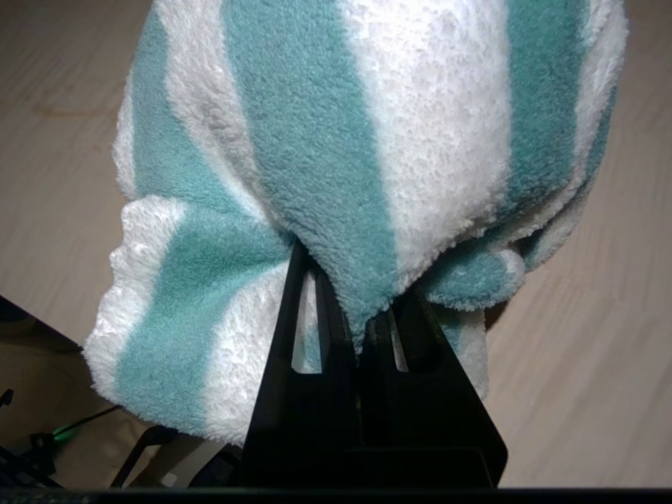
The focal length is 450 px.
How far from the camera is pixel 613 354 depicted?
0.261m

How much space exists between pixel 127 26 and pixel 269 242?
0.339 m

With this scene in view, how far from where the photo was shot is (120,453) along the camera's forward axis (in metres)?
1.063

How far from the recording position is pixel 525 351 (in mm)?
265

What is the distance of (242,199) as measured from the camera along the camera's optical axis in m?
0.122

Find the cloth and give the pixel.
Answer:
(352,138)

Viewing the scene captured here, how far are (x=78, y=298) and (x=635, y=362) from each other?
0.347 meters

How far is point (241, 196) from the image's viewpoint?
122 mm

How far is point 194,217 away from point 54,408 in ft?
4.140

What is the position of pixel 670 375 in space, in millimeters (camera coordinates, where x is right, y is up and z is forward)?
(185, -68, 256)

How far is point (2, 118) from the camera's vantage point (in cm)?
35.0

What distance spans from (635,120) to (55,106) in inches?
16.62

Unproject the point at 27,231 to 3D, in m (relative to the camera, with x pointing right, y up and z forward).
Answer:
(-0.229, 0.015, 0.320)

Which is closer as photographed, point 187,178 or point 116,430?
point 187,178

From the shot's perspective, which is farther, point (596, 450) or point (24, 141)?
point (24, 141)

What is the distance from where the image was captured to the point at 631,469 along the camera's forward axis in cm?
24.4

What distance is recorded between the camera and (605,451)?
0.812ft

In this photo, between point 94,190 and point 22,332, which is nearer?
point 94,190
